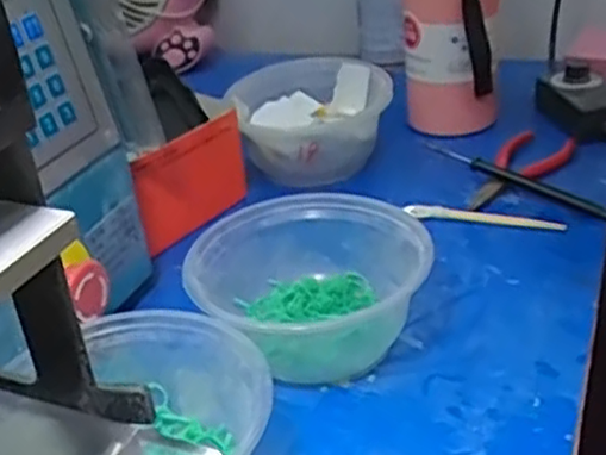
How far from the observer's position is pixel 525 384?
41.6 cm

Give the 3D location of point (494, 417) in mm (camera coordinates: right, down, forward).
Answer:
(96, 95, 397)

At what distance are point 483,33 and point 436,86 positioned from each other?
5.9cm

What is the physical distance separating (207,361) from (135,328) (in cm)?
4.2

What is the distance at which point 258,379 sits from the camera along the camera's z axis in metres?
0.354

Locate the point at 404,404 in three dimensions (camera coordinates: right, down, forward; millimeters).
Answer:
(53, 92, 411)

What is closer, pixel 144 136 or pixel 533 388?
pixel 533 388

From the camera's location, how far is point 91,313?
1.372 ft

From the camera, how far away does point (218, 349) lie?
1.263 ft

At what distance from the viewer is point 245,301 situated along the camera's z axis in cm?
47.4

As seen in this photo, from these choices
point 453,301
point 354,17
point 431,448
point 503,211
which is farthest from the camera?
point 354,17

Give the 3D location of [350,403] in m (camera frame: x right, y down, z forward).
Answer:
(0.025, 0.093, 0.417)

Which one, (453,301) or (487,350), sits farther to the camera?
(453,301)

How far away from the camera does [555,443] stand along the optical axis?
0.379m

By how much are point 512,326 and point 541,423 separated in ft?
0.261

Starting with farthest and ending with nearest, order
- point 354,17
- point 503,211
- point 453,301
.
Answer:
point 354,17
point 503,211
point 453,301

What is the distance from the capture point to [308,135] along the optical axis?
23.22 inches

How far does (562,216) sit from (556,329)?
0.407 feet

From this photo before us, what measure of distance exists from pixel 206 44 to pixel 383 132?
0.327m

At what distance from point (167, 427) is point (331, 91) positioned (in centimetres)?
36.5

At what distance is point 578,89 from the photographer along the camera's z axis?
0.665 m

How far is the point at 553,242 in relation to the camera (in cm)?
54.0

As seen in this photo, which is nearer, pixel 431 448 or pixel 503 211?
pixel 431 448
